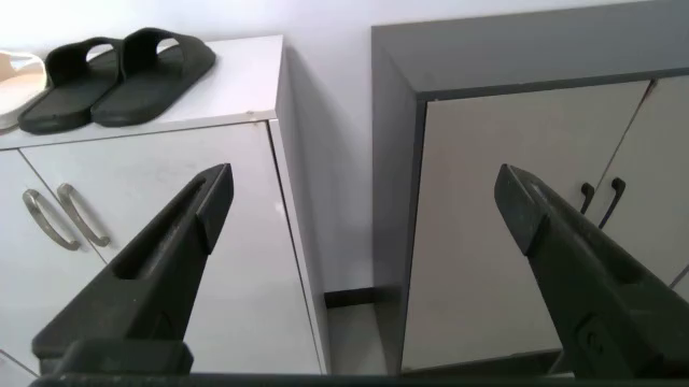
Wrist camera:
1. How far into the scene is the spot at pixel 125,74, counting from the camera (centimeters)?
41.7 cm or so.
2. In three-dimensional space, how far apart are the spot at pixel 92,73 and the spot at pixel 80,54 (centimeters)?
Around 3.7 cm.
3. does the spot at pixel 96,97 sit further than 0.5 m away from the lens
no
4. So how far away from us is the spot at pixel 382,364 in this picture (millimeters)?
I'd estimate 834 mm.
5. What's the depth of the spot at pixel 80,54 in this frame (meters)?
0.434 m, roughly.
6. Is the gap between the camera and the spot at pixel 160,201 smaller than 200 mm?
no
